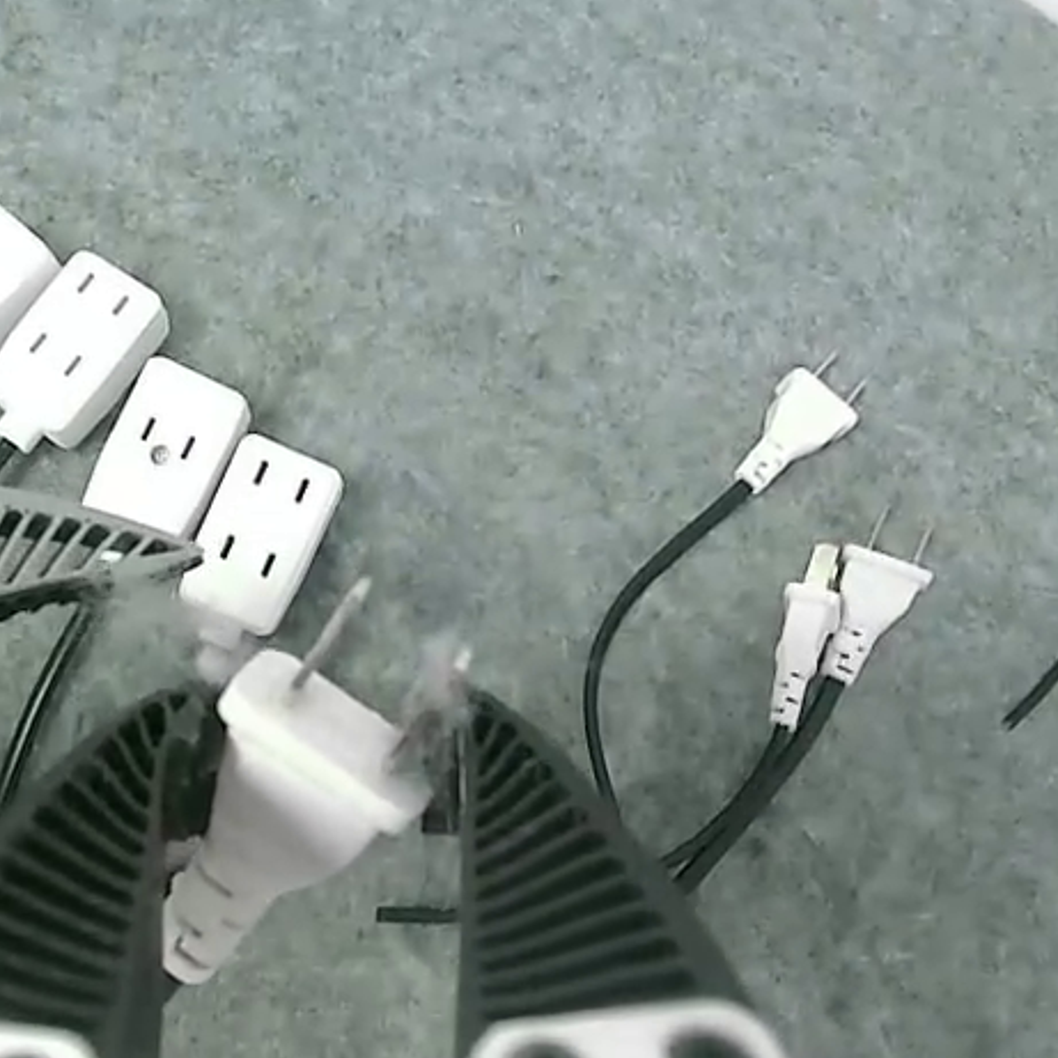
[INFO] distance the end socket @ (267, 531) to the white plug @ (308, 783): 15.7 cm.
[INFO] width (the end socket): 3.0 cm.
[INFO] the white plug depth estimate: 11.6 cm.
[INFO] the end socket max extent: 4.7 cm.
